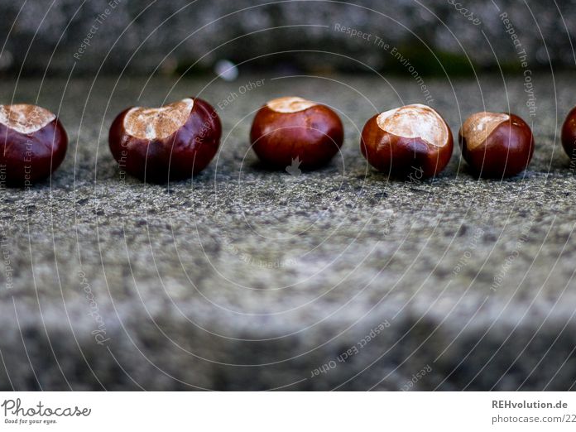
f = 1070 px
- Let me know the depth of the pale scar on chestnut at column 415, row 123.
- About 32 centimeters.
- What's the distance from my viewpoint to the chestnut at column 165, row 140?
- About 32 centimeters.
